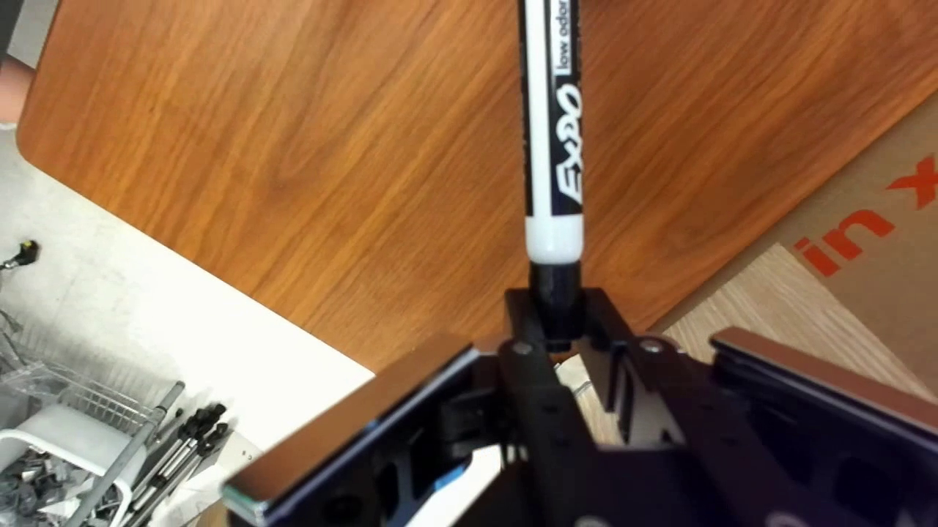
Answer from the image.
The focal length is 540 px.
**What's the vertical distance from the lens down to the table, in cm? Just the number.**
25.7

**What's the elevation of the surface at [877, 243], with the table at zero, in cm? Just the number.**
4.3

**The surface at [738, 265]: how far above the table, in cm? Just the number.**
0.0

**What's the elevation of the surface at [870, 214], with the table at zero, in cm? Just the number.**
2.8

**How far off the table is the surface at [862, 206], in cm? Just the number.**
2.3

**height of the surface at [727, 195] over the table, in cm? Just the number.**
0.0

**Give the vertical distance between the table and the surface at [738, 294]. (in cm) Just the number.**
1.5

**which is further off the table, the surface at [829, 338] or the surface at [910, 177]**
surface at [829, 338]

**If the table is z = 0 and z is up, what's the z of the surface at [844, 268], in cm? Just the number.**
4.3

